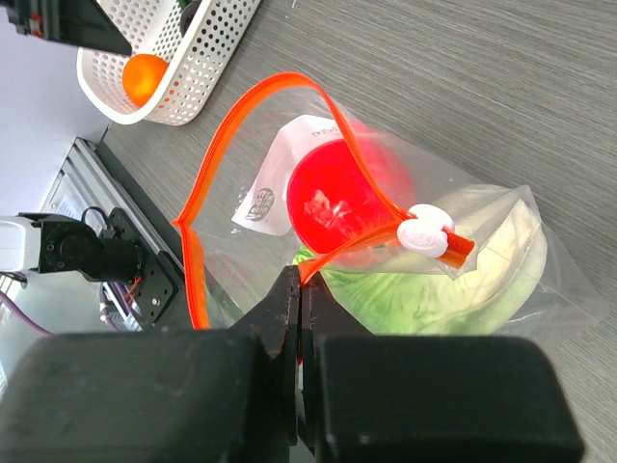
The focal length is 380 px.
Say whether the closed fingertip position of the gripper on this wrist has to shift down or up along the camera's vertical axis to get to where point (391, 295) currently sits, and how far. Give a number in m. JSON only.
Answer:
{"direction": "down", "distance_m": 0.021}

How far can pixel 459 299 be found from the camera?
0.218 metres

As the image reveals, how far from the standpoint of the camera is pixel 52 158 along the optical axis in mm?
694

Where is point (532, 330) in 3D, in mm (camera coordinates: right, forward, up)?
(175, 294, -78)

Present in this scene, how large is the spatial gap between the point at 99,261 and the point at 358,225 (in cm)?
40.6

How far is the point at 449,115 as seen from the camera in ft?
1.141

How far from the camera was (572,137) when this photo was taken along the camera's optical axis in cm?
29.5

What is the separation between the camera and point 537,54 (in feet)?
1.034

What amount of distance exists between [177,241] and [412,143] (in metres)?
0.342

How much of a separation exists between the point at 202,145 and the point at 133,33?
24.2 centimetres

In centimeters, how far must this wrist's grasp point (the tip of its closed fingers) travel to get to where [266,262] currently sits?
29.2

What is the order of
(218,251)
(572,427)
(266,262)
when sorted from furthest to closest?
(218,251) > (266,262) > (572,427)

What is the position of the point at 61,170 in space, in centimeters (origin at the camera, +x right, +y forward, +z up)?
(-47.5, 71.4, 11.6)

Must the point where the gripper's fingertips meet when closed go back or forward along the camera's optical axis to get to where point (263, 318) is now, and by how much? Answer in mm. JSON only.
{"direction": "back", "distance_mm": 59}

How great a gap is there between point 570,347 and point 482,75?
237 mm

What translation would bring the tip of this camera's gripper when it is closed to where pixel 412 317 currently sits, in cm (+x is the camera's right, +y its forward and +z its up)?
(6.4, 7.7, -3.4)

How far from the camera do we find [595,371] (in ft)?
0.889

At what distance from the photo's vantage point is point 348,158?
0.215 m

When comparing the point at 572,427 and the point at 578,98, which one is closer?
the point at 572,427

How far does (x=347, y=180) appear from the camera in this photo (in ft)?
0.697

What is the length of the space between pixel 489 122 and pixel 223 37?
0.332m

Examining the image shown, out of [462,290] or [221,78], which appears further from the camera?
[221,78]

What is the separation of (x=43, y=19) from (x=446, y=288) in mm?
424

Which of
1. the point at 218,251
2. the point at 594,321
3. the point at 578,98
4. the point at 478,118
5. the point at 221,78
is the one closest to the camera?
the point at 594,321

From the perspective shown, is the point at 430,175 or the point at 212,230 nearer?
the point at 430,175

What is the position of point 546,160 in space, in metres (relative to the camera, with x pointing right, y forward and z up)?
(0.191, 0.303, 0.057)

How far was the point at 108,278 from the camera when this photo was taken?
0.503 meters
